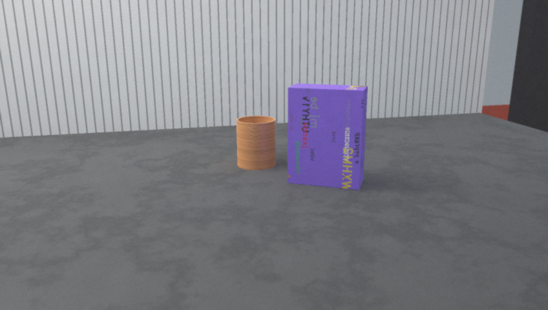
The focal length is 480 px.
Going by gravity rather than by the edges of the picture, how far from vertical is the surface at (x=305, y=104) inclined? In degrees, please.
0°
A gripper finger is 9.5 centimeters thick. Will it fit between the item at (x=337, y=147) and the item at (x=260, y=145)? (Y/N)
N
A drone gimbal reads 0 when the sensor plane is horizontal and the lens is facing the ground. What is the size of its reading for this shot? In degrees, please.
74°
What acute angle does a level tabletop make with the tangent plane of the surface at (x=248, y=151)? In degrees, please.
90°
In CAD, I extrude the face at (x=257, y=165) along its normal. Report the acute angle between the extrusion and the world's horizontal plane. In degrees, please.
0°
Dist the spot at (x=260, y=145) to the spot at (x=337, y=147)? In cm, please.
16.6 centimeters
